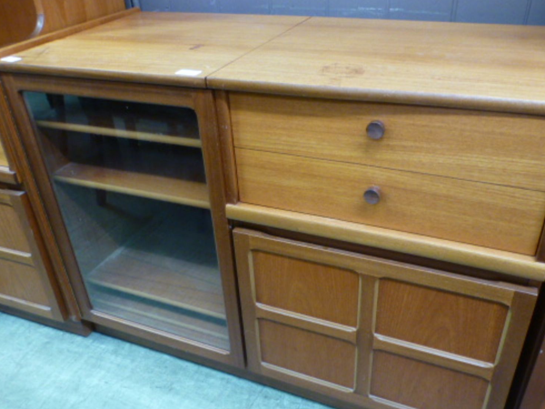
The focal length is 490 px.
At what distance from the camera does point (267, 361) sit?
4.17 feet

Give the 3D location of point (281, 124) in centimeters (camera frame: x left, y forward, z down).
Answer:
(-2, 92, -15)

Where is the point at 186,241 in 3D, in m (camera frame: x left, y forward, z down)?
(0.27, 1.56, 0.12)

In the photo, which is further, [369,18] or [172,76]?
[369,18]

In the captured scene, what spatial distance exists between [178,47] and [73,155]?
448 mm

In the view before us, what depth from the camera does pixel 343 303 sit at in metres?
1.06

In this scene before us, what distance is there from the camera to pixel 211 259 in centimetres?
150

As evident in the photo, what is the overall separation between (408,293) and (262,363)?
0.48m

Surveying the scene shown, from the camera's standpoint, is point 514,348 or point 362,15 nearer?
point 514,348

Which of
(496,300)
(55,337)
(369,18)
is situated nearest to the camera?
(496,300)

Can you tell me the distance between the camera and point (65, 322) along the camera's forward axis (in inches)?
61.2

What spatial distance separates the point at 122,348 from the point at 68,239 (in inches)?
15.5

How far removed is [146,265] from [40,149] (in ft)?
1.59

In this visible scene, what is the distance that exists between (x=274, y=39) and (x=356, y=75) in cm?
31

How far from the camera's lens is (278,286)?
3.66 feet

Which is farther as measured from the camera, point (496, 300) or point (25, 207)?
point (25, 207)

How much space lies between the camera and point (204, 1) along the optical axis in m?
1.43

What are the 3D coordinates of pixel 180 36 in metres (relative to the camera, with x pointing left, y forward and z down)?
(0.21, 1.18, -0.39)

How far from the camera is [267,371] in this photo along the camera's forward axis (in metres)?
1.28

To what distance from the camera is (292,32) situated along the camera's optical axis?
1.16m

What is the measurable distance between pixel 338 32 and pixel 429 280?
585 mm

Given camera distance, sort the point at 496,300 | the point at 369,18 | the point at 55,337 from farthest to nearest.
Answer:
the point at 55,337 → the point at 369,18 → the point at 496,300

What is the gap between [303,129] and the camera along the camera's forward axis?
0.91 metres
